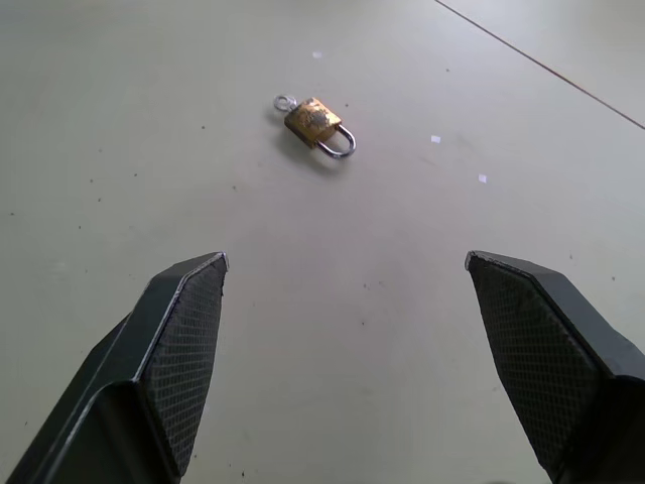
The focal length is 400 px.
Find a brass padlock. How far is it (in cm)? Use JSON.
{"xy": [309, 120], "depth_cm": 20.6}
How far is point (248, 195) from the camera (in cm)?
18.5
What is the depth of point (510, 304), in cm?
8.0
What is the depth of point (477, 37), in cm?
27.5
